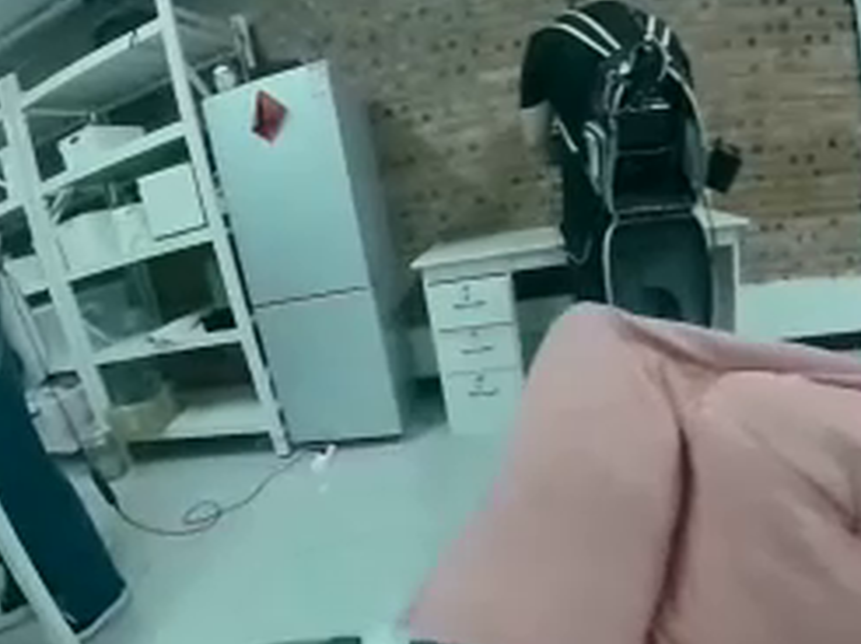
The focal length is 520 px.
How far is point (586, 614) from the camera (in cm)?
33.3
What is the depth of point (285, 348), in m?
2.14
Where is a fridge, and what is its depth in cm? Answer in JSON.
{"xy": [292, 141], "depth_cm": 180.7}
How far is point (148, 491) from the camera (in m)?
2.24
